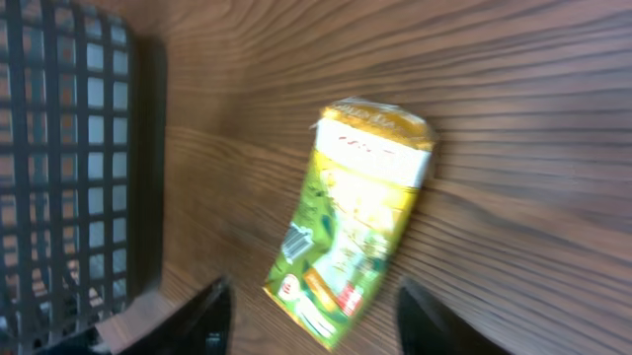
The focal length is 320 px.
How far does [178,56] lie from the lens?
14.01 inches

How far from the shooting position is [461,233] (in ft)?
0.543

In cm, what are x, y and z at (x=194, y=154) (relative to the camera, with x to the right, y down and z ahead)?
(-12.7, -2.3, 34.1)

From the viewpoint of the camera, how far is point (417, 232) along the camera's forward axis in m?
0.181

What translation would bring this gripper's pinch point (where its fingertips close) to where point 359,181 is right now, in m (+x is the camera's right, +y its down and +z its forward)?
(0.022, -0.032, 0.053)

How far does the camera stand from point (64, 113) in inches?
11.56

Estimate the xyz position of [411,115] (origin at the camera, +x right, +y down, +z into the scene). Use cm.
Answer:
(4.7, -2.9, 15.4)

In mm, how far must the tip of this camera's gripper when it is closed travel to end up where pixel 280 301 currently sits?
102

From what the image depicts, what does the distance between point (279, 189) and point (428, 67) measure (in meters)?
0.139

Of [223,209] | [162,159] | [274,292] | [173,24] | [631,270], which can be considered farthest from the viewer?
[162,159]

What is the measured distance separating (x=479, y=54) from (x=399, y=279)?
130 millimetres

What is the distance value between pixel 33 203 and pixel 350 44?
309mm

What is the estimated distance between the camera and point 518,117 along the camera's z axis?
0.481 feet

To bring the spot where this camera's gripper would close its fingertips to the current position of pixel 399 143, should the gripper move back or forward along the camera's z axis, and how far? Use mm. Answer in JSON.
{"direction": "forward", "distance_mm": 43}

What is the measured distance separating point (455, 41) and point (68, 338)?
451 millimetres

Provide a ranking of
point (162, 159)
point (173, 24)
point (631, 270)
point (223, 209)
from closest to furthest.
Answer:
point (631, 270)
point (223, 209)
point (173, 24)
point (162, 159)

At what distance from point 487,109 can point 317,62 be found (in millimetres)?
117

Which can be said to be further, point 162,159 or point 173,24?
point 162,159

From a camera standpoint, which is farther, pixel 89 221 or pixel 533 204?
pixel 89 221

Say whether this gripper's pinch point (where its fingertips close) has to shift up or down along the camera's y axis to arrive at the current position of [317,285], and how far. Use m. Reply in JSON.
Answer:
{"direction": "down", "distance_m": 0.026}

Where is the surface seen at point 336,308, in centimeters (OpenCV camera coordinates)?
(1.2, 7.0, 16.9)

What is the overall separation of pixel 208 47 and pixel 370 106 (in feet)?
0.736

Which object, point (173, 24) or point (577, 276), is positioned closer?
point (577, 276)

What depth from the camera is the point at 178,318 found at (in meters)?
0.067

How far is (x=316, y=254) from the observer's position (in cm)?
18.5

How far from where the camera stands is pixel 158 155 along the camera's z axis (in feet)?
1.268

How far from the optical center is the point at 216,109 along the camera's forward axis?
12.19 inches
